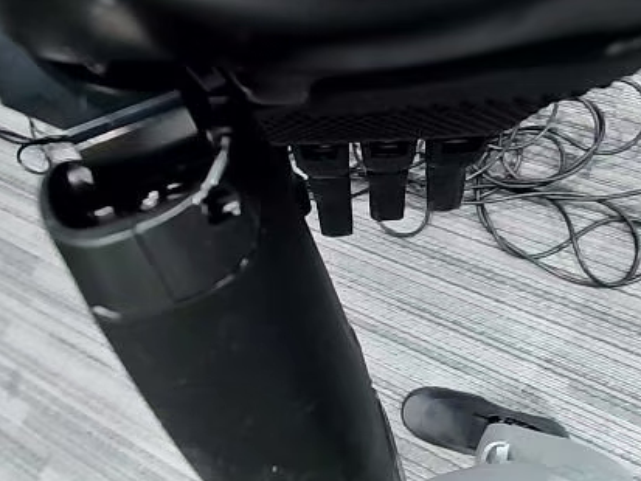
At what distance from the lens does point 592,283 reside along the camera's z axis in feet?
1.884

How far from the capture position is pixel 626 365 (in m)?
0.550

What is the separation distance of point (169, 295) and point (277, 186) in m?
0.023

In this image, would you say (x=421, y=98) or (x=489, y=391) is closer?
(x=421, y=98)

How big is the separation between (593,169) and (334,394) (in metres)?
0.624

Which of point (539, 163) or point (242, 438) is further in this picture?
point (539, 163)

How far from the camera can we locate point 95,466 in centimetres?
70.9

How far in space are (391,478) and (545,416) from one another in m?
0.540

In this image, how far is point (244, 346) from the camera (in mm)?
76

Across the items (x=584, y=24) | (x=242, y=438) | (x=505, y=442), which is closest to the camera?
(x=584, y=24)

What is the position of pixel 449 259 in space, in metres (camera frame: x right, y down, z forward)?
(0.173, 0.025, 0.627)

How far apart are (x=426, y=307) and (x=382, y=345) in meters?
0.078

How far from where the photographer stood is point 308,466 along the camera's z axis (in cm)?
9.2

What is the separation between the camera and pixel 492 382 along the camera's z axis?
58.6cm

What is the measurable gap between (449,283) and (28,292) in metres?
0.684

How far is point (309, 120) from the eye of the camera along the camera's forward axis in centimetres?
6.8

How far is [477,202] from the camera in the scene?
2.052ft

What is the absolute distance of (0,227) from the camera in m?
0.843

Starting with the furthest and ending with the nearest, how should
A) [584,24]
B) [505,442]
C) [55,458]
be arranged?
[55,458] → [505,442] → [584,24]

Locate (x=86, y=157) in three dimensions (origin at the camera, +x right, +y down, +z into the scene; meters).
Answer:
(-0.031, -0.011, 0.065)

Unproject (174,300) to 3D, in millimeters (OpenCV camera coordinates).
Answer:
(-21, 9, 69)

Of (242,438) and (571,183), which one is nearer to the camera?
(242,438)

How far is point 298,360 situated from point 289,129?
0.039m
